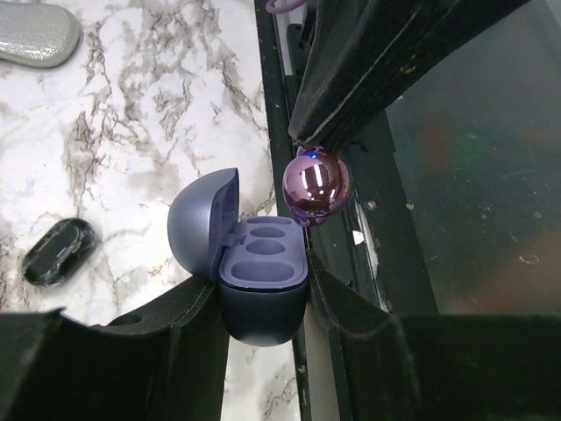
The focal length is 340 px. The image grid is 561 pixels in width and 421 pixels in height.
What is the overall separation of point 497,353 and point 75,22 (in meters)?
0.530

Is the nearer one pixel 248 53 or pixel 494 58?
pixel 248 53

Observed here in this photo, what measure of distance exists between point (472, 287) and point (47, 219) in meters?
0.442

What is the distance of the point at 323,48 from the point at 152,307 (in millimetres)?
77

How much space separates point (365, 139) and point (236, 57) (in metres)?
0.200

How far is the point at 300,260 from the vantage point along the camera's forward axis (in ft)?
0.355

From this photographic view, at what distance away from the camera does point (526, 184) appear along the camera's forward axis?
0.440 m

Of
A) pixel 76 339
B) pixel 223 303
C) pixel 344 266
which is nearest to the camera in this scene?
pixel 76 339

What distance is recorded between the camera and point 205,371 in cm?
8.7

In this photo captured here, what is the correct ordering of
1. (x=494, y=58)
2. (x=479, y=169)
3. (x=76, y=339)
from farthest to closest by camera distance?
(x=494, y=58) > (x=479, y=169) > (x=76, y=339)

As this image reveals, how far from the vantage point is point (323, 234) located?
371 mm

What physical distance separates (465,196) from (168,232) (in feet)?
1.344

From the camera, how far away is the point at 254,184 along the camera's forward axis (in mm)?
379

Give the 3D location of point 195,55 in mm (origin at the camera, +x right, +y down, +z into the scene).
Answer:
(-112, -204, 438)

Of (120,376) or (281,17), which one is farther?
(281,17)

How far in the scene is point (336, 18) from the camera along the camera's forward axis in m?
0.085

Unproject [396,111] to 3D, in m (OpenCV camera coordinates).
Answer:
(0.151, -0.136, 0.453)

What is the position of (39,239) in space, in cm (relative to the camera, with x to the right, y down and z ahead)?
(-22.9, 2.4, 31.9)

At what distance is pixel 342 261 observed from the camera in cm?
36.1

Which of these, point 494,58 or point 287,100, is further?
point 494,58

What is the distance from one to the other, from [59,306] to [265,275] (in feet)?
0.927

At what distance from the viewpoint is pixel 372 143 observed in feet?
1.394

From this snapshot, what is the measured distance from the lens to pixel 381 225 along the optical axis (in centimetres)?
38.2
